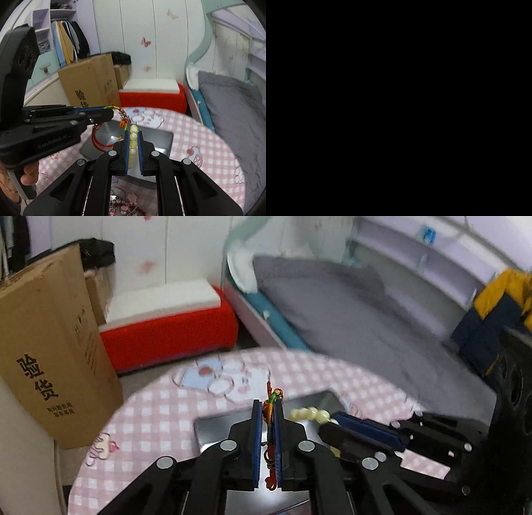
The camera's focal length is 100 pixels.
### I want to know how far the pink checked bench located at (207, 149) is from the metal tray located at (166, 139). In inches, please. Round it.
5 inches

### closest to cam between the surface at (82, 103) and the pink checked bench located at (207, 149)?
the pink checked bench located at (207, 149)

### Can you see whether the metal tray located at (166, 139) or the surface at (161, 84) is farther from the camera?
the surface at (161, 84)

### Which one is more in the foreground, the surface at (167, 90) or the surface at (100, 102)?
the surface at (100, 102)

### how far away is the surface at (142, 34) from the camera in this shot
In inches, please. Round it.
38 inches

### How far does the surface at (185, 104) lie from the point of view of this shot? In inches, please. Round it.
41 inches

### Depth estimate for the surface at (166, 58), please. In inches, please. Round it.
43 inches

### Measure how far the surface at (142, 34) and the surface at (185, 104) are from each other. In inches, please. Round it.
37 inches

